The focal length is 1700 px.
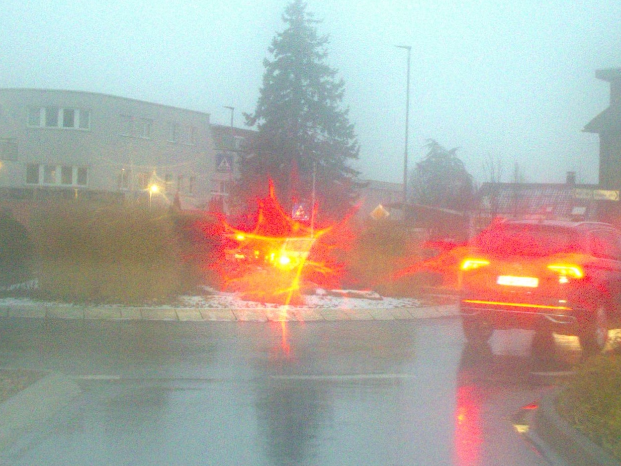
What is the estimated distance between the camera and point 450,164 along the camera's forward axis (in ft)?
210

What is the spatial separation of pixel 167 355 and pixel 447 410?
213 inches

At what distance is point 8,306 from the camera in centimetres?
2326

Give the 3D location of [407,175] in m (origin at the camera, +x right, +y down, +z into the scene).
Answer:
(3.68, -2.15, 64.16)

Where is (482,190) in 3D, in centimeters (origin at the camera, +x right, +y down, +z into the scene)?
(620, -151, 6131)

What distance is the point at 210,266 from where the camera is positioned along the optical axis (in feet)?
84.5

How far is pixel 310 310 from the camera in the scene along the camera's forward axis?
24.9 metres

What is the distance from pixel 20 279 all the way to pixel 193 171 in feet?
169

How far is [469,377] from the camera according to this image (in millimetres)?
21290

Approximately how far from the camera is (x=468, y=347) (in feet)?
69.6

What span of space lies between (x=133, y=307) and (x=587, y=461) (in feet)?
43.4

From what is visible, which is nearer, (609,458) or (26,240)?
(609,458)

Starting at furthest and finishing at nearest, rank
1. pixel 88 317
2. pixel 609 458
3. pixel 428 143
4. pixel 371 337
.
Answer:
pixel 428 143, pixel 371 337, pixel 88 317, pixel 609 458

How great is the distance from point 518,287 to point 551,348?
867 mm

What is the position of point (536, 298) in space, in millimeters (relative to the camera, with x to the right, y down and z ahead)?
(2787, 805, 20943)

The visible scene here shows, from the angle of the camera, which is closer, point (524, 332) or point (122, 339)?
point (524, 332)

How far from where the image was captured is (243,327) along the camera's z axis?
2417 cm

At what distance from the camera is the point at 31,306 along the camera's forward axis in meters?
23.4

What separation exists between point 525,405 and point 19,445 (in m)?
10.7

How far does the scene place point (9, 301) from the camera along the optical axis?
23695mm

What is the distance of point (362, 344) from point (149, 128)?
46418 mm

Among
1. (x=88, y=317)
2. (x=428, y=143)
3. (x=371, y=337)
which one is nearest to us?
(x=88, y=317)

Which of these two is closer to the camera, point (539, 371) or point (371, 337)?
point (539, 371)
